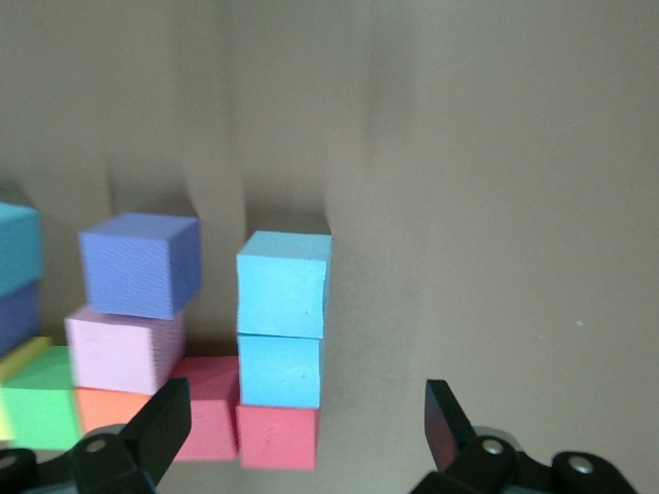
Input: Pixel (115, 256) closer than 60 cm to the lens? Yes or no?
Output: Yes
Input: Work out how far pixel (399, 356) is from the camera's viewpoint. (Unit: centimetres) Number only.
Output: 35.2
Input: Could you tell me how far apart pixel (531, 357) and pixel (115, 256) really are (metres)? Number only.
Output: 0.342
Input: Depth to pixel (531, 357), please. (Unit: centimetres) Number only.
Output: 34.6
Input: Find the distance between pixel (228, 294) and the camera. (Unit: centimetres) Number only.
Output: 34.2
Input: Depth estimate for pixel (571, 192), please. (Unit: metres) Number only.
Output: 0.300
